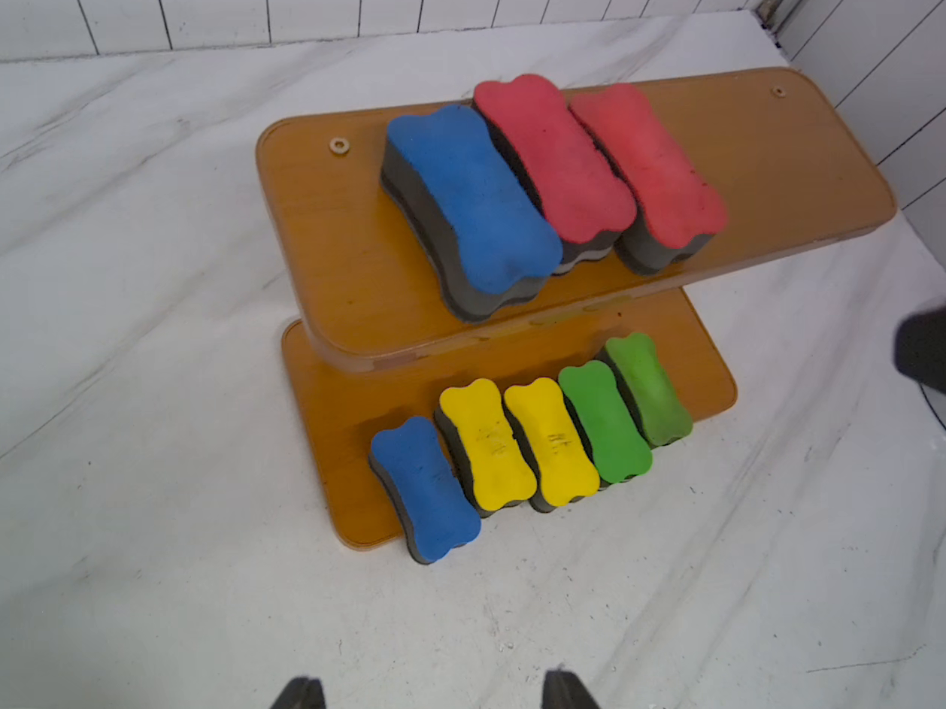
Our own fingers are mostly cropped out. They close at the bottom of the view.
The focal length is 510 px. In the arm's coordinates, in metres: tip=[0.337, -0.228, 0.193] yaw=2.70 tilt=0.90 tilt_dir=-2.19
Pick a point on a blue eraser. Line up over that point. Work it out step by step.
Blue eraser: at (407, 456)
Where the gripper would land: (340, 662)
Error right in the picture ~ 0.028 m
Error up in the picture ~ 0.094 m
Picture right, in the arm's axes = (cos(yaw), sin(yaw)) = (cos(2.70), sin(2.70)) = (-0.904, 0.427)
Picture up, in the arm's axes = (-sin(yaw), cos(yaw)) = (-0.427, -0.904)
Move = error right * picture right + error up * picture up = 0.028 * (-0.904, 0.427) + 0.094 * (-0.427, -0.904) = (-0.065, -0.073) m
Target = tip + move = (0.337, -0.228) + (-0.065, -0.073) = (0.272, -0.301) m
Length of the move = sqrt((-0.065)**2 + (-0.073)**2) = 0.098 m
Lined up already (within 0.02 m)? 0.098 >= 0.02, so no
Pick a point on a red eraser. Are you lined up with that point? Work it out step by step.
Red eraser: at (583, 196)
Where the gripper would land: (340, 662)
Error right in the picture ~ 0.061 m
Error up in the picture ~ 0.142 m
Picture right, in the arm's axes = (cos(yaw), sin(yaw)) = (cos(2.70), sin(2.70)) = (-0.904, 0.427)
Picture up, in the arm's axes = (-sin(yaw), cos(yaw)) = (-0.427, -0.904)
Move = error right * picture right + error up * picture up = 0.061 * (-0.904, 0.427) + 0.142 * (-0.427, -0.904) = (-0.116, -0.102) m
Target = tip + move = (0.337, -0.228) + (-0.116, -0.102) = (0.221, -0.330) m
Length of the move = sqrt((-0.116)**2 + (-0.102)**2) = 0.154 m
Lined up (within 0.02 m)? 0.154 >= 0.02, so no
